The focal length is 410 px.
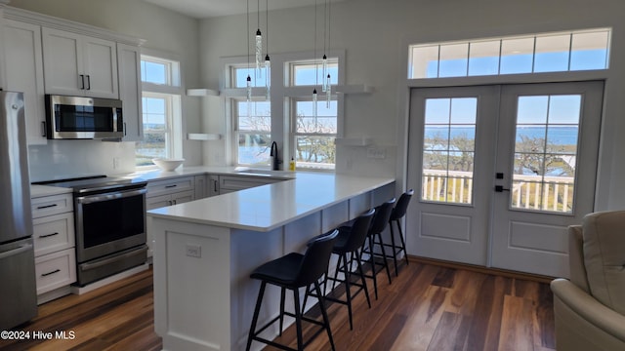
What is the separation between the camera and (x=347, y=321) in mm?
3084

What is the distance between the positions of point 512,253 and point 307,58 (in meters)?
3.10

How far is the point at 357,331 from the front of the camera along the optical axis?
2926mm

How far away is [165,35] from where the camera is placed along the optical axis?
5.02 meters

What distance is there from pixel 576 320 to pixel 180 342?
2.23 m

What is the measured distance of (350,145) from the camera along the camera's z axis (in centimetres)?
464

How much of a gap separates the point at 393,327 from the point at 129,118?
10.8 ft

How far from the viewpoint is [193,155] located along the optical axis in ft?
18.3

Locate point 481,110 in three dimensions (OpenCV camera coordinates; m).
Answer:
(1.73, -0.66, 4.17)

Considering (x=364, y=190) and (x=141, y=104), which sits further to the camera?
(x=141, y=104)

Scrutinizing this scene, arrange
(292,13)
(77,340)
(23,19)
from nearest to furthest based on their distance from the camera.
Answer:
(77,340) < (23,19) < (292,13)

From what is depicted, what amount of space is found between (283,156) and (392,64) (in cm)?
173

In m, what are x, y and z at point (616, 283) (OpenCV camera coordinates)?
(1.48, 0.52, 1.99)

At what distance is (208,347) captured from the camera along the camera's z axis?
245 cm

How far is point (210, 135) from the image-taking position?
538 cm

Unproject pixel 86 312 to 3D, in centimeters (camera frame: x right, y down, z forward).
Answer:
(-176, 107, 317)

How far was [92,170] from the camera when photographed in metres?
4.23

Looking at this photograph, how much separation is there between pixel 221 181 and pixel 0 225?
241cm

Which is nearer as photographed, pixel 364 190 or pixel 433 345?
pixel 433 345

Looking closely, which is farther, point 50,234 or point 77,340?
point 50,234

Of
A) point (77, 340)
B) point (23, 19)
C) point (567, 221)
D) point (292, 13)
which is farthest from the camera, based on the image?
point (292, 13)

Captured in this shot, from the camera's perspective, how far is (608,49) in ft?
11.8

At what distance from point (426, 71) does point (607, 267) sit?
2.82 meters
